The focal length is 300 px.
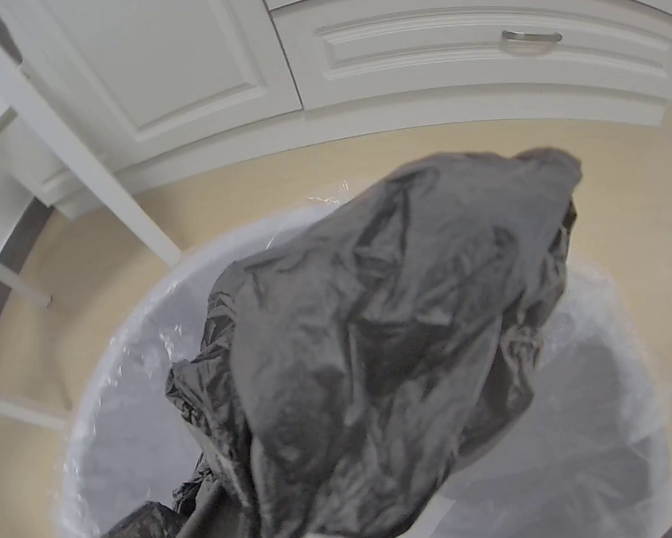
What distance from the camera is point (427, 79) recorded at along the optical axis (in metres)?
0.47

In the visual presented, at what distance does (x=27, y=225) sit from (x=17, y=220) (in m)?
0.04

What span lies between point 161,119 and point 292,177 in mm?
289

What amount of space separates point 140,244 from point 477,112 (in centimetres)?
71.3

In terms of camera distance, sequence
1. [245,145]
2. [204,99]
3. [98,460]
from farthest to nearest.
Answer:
[245,145] > [204,99] > [98,460]

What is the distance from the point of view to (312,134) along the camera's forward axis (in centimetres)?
56.6

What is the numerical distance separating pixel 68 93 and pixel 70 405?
1.982 ft

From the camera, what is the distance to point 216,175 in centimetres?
60.3

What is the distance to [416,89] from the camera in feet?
1.58

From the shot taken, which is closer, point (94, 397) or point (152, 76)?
point (94, 397)

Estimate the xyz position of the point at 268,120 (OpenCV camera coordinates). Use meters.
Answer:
(-0.119, -0.285, 0.530)

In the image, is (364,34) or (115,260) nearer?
(364,34)

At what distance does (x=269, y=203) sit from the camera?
0.51m

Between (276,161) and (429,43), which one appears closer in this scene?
(429,43)

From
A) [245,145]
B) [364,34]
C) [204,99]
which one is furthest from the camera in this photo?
[245,145]

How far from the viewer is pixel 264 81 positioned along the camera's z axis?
45.8 centimetres

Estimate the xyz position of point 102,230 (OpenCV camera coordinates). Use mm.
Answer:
(-581, -112, 602)

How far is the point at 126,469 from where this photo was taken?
0.335ft

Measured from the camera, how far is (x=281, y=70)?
0.45 meters

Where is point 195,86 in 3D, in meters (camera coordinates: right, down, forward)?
(-0.233, -0.332, 0.448)

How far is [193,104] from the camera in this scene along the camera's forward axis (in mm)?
475

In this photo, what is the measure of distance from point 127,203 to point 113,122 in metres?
0.38

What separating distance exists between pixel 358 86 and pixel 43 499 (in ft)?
2.95
